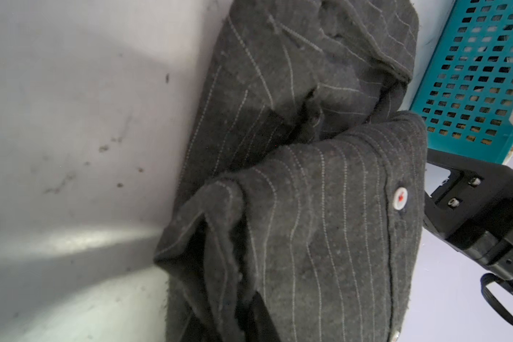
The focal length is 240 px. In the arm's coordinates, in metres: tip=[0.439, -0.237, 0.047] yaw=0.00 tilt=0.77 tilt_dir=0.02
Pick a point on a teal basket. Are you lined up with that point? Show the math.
Teal basket: at (492, 59)
Going straight down, the gripper lands at: (187, 266)
Offset right in the picture ≈ 0.384 m
Offset up in the picture ≈ 0.071 m
Picture right, in the arm's axes = (cos(yaw), sin(yaw)) = (cos(0.00), sin(0.00)) = (1.000, 0.000)
Picture up, in the arm's axes = (-sin(yaw), cos(yaw)) = (0.000, 1.000)
Move = offset right × picture right + offset up × picture up = 0.384 × (1.000, 0.000) + 0.071 × (0.000, 1.000) = (0.384, 0.071) m
Goal = tip + move = (0.439, -0.237) + (0.384, 0.071) = (0.823, -0.166) m
Length of the move = √(0.384² + 0.071²) = 0.391 m
Lined up (within 0.02 m)? 0.391 ≥ 0.02, so no
